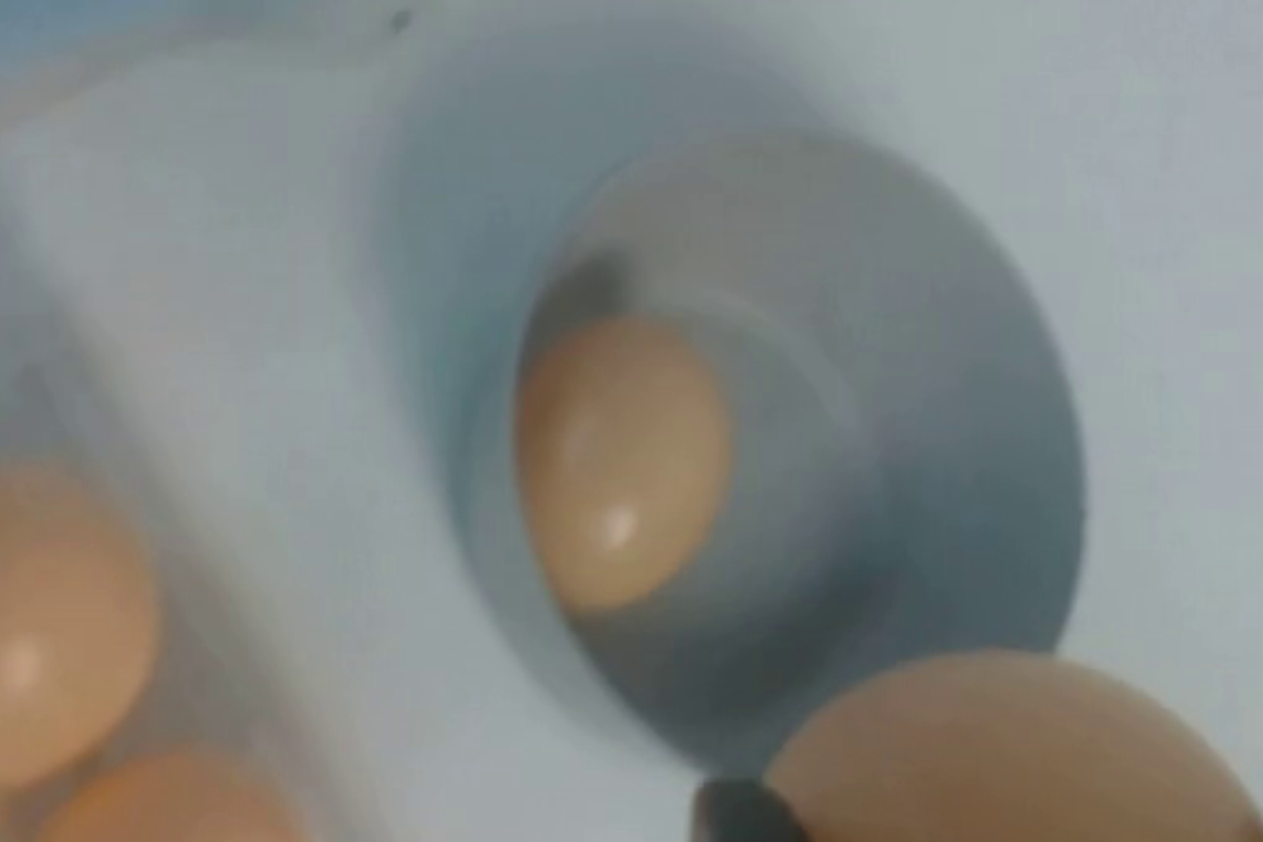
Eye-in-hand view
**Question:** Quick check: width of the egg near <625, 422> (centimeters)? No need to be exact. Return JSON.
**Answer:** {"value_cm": 4}

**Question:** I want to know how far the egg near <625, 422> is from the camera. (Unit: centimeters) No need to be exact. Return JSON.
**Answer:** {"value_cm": 26}

